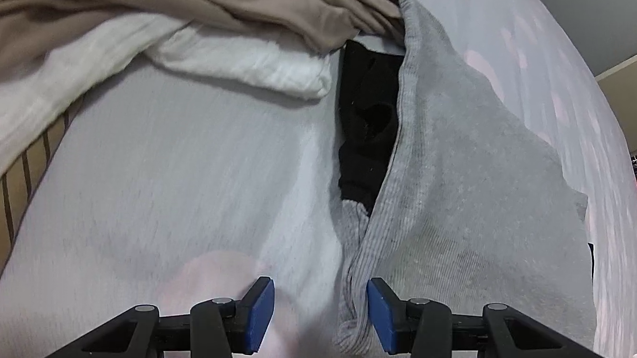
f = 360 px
Operator: Sliding the grey garment at (x=477, y=218) straight sideways out of the frame, which way is the shorter trip, right or left?
Robot: Right.
Operator: Looking at this photo's reflection in a mirror, which side of the picture is the grey garment at (x=477, y=218) on, right or left?
Robot: Left.
